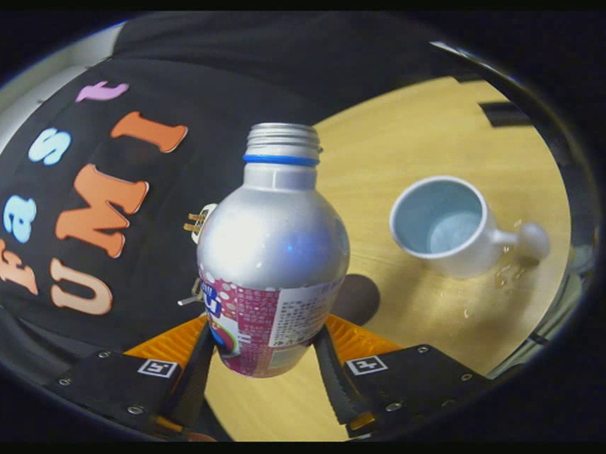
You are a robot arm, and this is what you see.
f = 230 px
<question>Relative to the camera, is the pale wooden table at 397,142 farther off than the silver aluminium bottle at 272,254? Answer in JSON.</question>
<answer>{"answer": true}</answer>
<question>Relative to the camera, is point 424,121 farther off than point 323,129? Answer in JSON.</question>
<answer>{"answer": false}</answer>
<question>Relative to the camera, is point 433,331 farther off than point 227,217? Answer in JSON.</question>
<answer>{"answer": true}</answer>
<question>Relative to the camera, is point 146,336 farther off than point 265,298? Answer in JSON.</question>
<answer>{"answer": true}</answer>
<question>Between the pale wooden table at 397,142 and the silver aluminium bottle at 272,254, how far is it? Give it in centimeters. Answer in JSON.</question>
<answer>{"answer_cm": 31.8}</answer>
<question>I'd like the distance from the camera to point 160,372. Give it in centimeters. Answer in JSON.</question>
<answer>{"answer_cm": 5.7}</answer>
<question>How far from point 323,129 is point 424,121? Give it in centimeters. Answer in JSON.</question>
<answer>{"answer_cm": 29.1}</answer>
